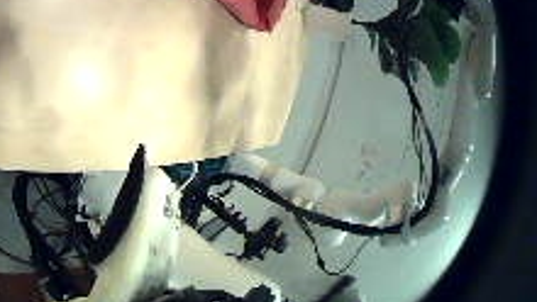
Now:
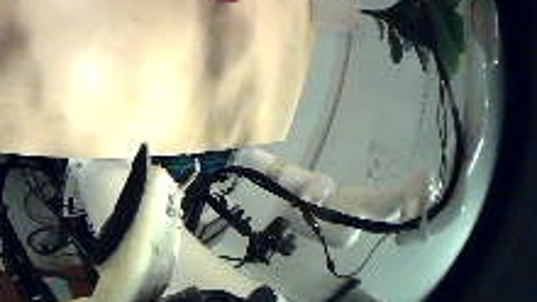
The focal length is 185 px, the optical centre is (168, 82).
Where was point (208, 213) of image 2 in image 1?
[205, 213]
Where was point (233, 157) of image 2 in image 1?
[228, 163]
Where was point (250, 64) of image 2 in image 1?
[245, 70]
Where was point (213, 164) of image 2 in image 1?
[209, 168]
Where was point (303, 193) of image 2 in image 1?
[294, 197]
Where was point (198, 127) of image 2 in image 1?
[195, 131]
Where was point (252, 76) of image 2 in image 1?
[247, 81]
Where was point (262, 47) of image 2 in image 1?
[256, 53]
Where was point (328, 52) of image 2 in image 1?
[321, 55]
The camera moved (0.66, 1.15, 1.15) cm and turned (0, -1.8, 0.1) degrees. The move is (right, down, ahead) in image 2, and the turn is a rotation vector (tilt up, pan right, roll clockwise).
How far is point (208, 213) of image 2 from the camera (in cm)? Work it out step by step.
In image 1: (205, 213)
Lens distortion: too large to triangulate
Depth by eye ≈ 107.8 cm
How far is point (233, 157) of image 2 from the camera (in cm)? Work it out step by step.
In image 1: (228, 163)
Lens distortion: too large to triangulate
Depth by eye ≈ 53.9 cm
